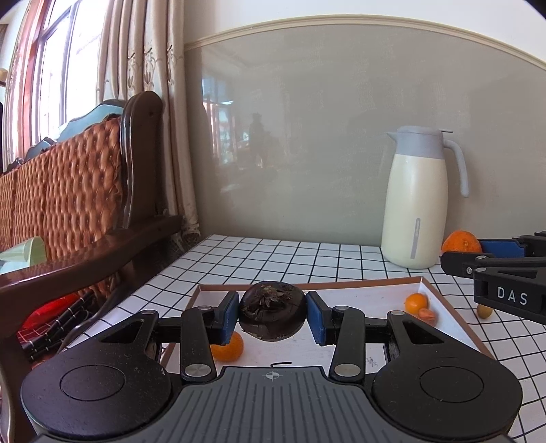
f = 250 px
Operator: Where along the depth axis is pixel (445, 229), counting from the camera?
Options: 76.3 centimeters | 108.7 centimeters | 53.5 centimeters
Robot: 53.5 centimeters
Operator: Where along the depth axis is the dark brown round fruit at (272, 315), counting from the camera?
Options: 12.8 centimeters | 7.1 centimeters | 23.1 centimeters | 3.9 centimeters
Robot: 12.8 centimeters
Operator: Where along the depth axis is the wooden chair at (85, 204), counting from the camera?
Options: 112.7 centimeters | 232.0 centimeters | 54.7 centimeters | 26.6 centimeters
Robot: 54.7 centimeters
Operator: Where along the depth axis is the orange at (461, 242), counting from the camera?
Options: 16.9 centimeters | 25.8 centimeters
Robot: 16.9 centimeters
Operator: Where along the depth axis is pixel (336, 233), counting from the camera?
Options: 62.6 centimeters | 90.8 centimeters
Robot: 62.6 centimeters
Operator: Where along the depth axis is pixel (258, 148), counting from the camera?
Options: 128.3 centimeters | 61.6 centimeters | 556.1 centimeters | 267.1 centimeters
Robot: 61.6 centimeters
